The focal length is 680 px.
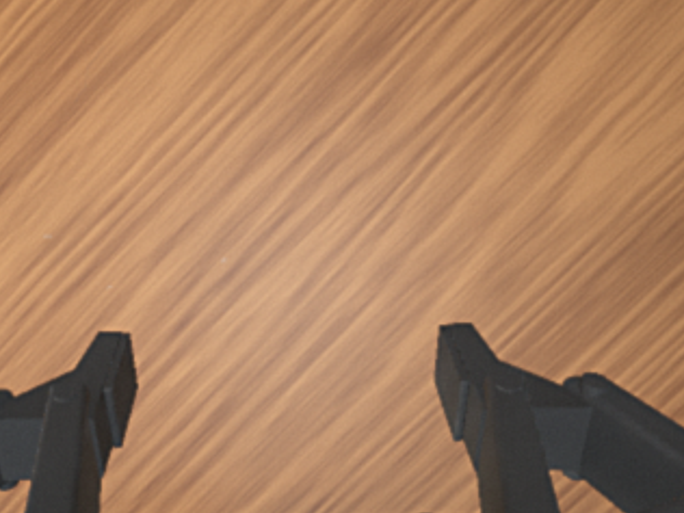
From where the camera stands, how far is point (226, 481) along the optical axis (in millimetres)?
222

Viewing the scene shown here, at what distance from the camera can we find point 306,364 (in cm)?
22.0

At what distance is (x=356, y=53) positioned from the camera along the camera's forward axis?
8.45 inches

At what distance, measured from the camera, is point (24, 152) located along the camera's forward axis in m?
0.215

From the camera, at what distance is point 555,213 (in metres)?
0.218

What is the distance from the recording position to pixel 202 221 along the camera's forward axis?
0.217 m

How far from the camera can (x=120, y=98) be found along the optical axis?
0.214m

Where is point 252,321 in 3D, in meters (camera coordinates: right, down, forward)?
(-0.030, 0.021, 0.219)

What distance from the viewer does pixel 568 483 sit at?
8.79 inches

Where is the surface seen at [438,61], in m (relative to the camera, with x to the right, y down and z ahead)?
(0.029, -0.061, 0.215)

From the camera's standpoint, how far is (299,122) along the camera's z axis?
21.6 cm
